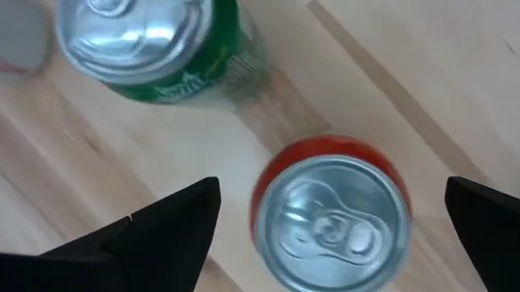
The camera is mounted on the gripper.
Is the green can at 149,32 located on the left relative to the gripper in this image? Yes
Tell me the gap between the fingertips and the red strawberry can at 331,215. ~9mm
